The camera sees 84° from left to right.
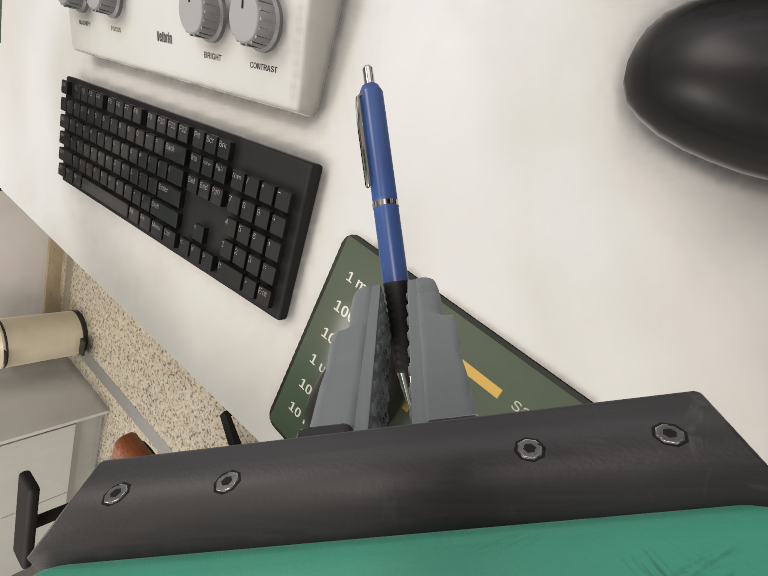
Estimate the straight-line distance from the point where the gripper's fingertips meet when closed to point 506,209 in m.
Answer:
0.12

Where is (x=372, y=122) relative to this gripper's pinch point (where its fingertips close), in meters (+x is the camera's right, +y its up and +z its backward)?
(-0.010, 0.071, -0.004)

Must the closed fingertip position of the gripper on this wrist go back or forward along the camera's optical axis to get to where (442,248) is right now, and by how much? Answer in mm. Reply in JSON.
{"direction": "forward", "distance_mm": 115}

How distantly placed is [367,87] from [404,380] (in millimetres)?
115

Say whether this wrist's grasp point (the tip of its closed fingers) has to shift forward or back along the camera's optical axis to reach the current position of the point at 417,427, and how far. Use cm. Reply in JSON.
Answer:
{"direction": "back", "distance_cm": 8.9}

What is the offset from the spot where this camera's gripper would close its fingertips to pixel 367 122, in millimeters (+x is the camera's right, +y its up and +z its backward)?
(-12, 72, -5)

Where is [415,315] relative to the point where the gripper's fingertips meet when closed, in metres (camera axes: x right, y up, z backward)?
(0.004, -0.002, 0.029)

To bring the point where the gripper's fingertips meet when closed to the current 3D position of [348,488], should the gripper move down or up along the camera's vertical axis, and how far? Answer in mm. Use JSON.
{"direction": "down", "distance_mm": 25}

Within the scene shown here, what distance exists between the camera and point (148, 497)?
0.07 m

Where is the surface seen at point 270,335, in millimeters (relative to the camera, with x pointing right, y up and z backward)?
(-101, -42, -381)

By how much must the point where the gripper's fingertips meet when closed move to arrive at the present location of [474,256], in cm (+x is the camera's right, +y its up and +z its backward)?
(5.1, 2.6, -10.3)

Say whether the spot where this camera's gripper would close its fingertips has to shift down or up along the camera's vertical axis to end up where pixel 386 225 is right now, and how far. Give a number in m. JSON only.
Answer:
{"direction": "up", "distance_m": 0.030}

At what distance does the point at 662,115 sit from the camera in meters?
0.19

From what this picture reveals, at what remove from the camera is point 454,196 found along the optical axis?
10.69 inches

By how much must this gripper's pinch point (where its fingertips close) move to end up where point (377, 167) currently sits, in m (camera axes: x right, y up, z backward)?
(-0.008, 0.053, -0.002)

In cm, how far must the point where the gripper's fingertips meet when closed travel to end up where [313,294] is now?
19.3

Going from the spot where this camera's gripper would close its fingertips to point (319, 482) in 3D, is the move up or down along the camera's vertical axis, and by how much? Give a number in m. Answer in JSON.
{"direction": "down", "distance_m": 0.025}

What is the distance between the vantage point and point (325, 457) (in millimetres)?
74
